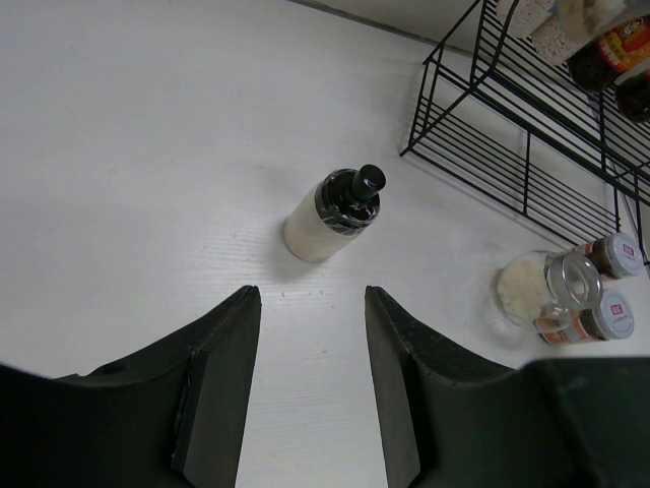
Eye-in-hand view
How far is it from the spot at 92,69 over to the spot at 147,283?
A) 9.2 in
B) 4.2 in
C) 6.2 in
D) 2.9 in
A
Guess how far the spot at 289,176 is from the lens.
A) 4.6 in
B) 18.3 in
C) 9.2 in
B
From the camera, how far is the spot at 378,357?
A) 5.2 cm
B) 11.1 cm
B
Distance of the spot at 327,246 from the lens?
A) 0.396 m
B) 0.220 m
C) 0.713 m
A
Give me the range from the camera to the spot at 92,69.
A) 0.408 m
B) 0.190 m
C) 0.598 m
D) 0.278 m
A
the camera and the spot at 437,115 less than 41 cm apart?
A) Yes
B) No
B
